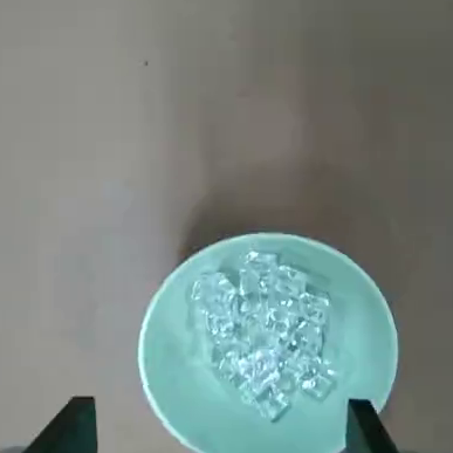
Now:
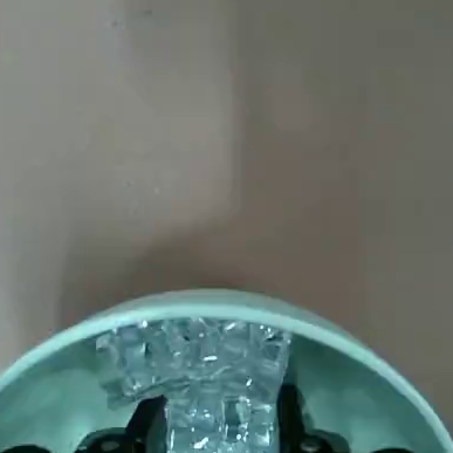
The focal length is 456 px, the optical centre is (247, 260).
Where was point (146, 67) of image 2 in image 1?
[238, 126]
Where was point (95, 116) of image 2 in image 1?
[209, 150]
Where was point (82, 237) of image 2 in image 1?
[196, 214]
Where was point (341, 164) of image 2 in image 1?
[337, 180]
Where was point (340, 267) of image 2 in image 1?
[336, 236]
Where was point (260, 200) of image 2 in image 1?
[294, 198]
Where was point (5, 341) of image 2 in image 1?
[146, 273]
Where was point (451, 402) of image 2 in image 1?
[399, 319]
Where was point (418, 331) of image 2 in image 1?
[379, 275]
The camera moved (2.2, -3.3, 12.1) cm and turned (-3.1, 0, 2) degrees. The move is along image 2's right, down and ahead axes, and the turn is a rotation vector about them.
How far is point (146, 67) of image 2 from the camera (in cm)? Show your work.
Match in image 1: (238, 126)
Lens distortion: small
Corrected for the turn = (238, 126) rotated by (3.1, 0, -2) degrees = (233, 99)
Parallax in x = 233 − 146 = 87 px
Pixels from centre = 233 − 247 = -14 px
Depth = (focal length × move right − pixels from centre × move ahead) ÷ parallax = (456 × 2.2 − (-14) × 12.1) ÷ 87 = (1003.2 − (-169.4)) ÷ 87 = 1172.6 ÷ 87 = 13.5 cm
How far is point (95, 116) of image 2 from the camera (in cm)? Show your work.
Match in image 1: (209, 150)
Lens distortion: small
Corrected for the turn = (209, 150) rotated by (3.1, 0, -2) degrees = (204, 125)
Parallax in x = 204 − 95 = 109 px
Pixels from centre = 204 − 247 = -43 px
Depth = (focal length × move right − pixels from centre × move ahead) ÷ parallax = (456 × 2.2 − (-43) × 12.1) ÷ 109 = (1003.2 − (-520.3)) ÷ 109 = 1523.5 ÷ 109 = 14.0 cm
